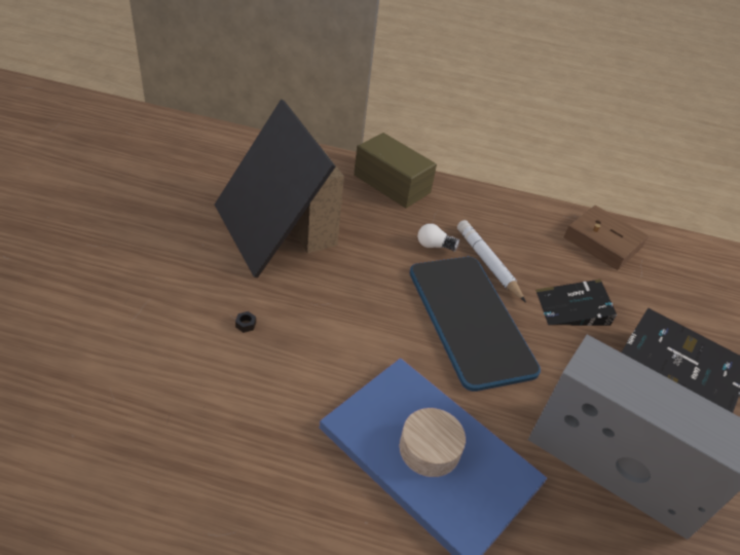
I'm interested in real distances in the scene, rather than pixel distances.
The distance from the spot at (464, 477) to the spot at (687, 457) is 0.150 metres.
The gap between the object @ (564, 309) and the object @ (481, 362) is 0.035 metres.
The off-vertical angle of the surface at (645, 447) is 0 deg.
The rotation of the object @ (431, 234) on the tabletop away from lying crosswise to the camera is 24 deg.
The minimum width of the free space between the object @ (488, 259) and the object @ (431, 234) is 0.016 metres.
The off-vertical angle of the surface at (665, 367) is 90 deg.
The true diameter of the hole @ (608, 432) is 0.009 metres.
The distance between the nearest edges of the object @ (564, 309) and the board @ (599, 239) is 0.046 metres.
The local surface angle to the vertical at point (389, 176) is 0 deg.
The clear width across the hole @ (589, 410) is 0.012 metres.
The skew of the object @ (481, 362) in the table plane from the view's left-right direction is 73 deg.
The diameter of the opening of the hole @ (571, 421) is 0.012 metres.
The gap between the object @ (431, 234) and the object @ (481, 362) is 0.008 metres.
